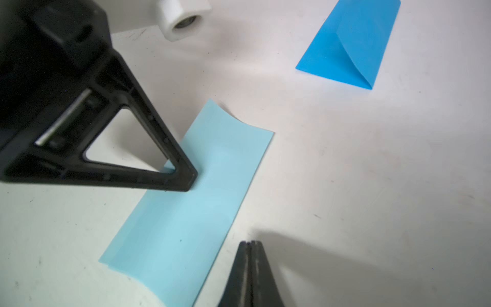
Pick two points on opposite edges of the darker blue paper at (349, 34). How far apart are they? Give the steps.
Physical span ≈ 6.5 cm
Edge pixels: (322, 25), (385, 46)
Apparent span = √((385 - 322)² + (46 - 25)²) = 66 px
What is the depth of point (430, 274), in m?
0.08
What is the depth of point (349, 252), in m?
0.09
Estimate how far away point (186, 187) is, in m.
0.12
